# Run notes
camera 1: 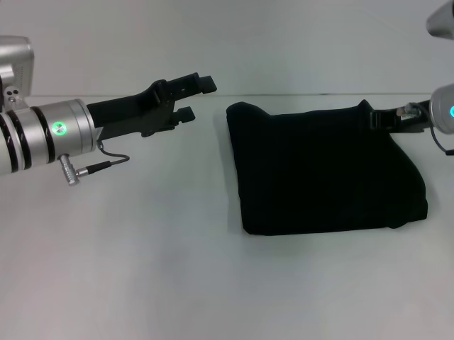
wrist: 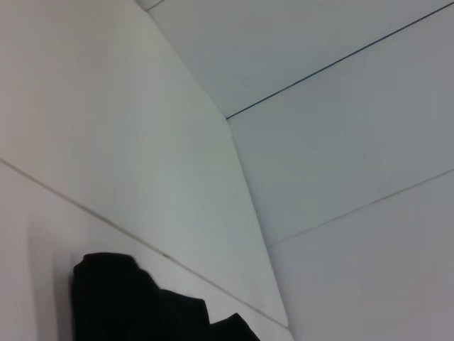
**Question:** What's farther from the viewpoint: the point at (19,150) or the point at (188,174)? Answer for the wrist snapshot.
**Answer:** As for the point at (19,150) and the point at (188,174), the farther away is the point at (188,174).

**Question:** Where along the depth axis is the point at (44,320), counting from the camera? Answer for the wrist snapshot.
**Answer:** The distance between the lens and the point at (44,320) is 29.1 centimetres.

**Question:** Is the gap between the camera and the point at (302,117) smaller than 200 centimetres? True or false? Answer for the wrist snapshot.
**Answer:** true

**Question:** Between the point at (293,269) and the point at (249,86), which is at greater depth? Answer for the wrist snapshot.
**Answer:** As for the point at (293,269) and the point at (249,86), the farther away is the point at (249,86).

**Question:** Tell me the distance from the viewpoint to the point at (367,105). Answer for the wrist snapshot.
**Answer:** The estimated depth of the point at (367,105) from the camera is 102.0 centimetres.

